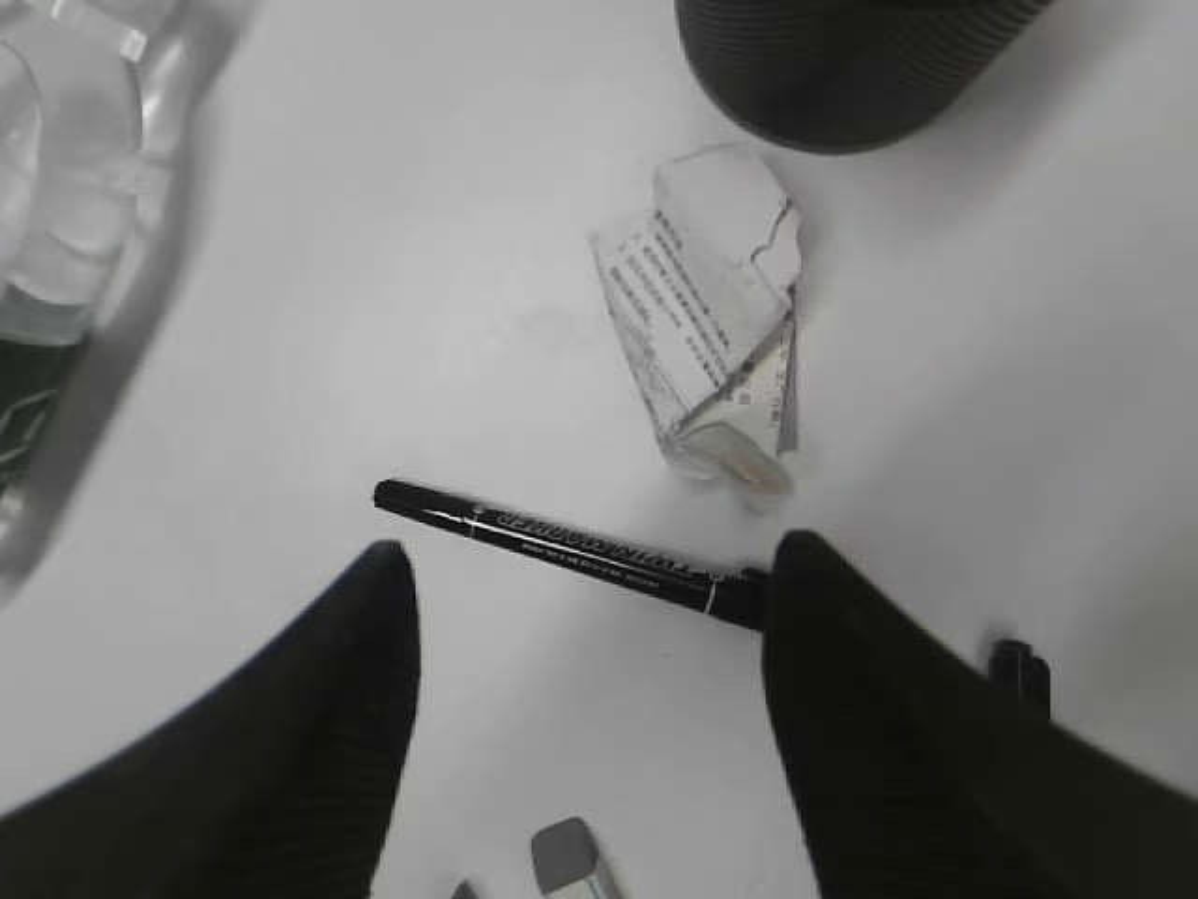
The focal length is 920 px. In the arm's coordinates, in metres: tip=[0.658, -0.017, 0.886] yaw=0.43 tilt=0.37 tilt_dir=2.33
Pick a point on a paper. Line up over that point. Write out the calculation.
Paper: pixel (712, 319)
Spot straight below the gripper: (641, 477)
Offset right in the picture ≈ 0.017 m
Offset up in the picture ≈ 0.040 m
Picture right, in the arm's axes = (cos(yaw), sin(yaw)) = (cos(0.43), sin(0.43)) = (0.909, 0.417)
Picture up, in the arm's axes = (-sin(yaw), cos(yaw)) = (-0.417, 0.909)
Move = offset right * picture right + offset up * picture up = 0.017 * (0.909, 0.417) + 0.040 * (-0.417, 0.909) = (-0.001, 0.043) m
Goal = tip + move = (0.658, -0.017) + (-0.001, 0.043) = (0.657, 0.026) m
Length of the move = sqrt((-0.001)^2 + 0.043^2) = 0.043 m
Already lined up (within 0.02 m)? 0.043 >= 0.02, so no
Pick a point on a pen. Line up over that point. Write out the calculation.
Pen: pixel (564, 544)
Spot straight below the gripper: (641, 477)
Offset right in the picture ≈ -0.020 m
Offset up in the picture ≈ -0.016 m
Picture right, in the arm's axes = (cos(yaw), sin(yaw)) = (cos(0.43), sin(0.43)) = (0.909, 0.417)
Picture up, in the arm's axes = (-sin(yaw), cos(yaw)) = (-0.417, 0.909)
Move = offset right * picture right + offset up * picture up = -0.020 * (0.909, 0.417) + (-0.016) * (-0.417, 0.909) = (-0.012, -0.023) m
Goal = tip + move = (0.658, -0.017) + (-0.012, -0.023) = (0.646, -0.040) m
Length of the move = sqrt((-0.012)^2 + (-0.023)^2) = 0.026 m
Already lined up (within 0.02 m)? 0.026 >= 0.02, so no
